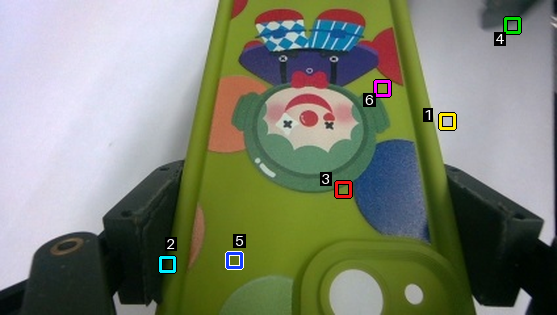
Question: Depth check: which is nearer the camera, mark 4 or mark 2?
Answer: Mark 2.

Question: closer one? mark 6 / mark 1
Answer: Mark 6.

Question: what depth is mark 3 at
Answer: About 72 millimeters.

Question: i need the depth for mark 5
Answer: About 67 millimeters.

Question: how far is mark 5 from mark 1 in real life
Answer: About 170 millimeters.

